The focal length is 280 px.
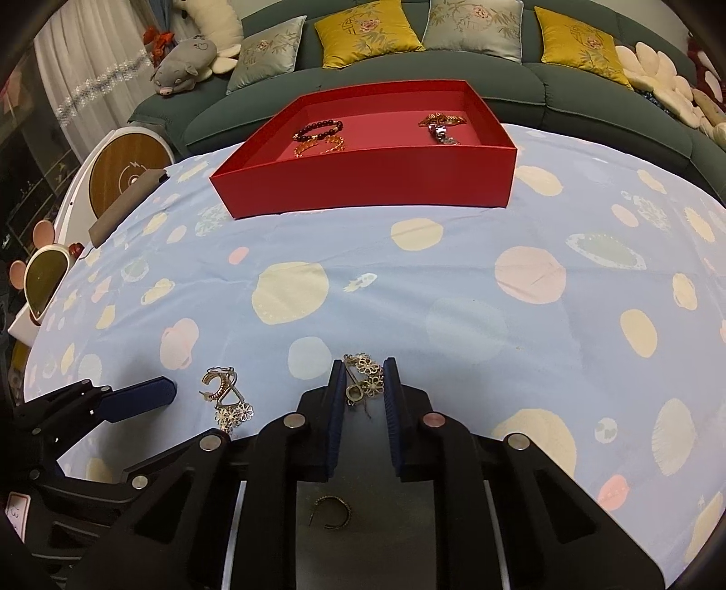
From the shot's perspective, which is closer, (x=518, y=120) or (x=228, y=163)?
(x=228, y=163)

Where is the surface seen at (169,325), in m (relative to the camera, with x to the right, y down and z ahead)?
(-0.150, 0.024, 0.176)

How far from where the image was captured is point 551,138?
23.6 centimetres

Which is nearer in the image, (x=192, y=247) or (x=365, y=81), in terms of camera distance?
(x=192, y=247)

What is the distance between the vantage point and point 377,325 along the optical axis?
0.476 feet

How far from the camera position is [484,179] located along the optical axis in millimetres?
165

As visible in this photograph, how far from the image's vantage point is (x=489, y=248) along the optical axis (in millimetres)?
160

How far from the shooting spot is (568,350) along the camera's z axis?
0.113 meters

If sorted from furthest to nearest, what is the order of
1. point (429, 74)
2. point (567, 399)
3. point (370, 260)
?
point (429, 74), point (370, 260), point (567, 399)

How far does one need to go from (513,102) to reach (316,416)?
2.884ft

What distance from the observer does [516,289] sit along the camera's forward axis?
0.460 feet

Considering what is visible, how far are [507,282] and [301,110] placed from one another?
363mm

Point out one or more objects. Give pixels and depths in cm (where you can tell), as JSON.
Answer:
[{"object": "long green sofa", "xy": [499, 81], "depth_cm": 55.0}, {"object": "white curtain", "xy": [86, 86]}, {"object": "planet-print cloth", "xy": [453, 282], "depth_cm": 15.1}]

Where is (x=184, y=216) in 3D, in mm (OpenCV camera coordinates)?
(-215, -94, 276)

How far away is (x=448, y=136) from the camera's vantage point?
26.1cm

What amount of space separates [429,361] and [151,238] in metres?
0.343

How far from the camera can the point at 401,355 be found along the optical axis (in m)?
0.132

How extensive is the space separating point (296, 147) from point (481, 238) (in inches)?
9.32
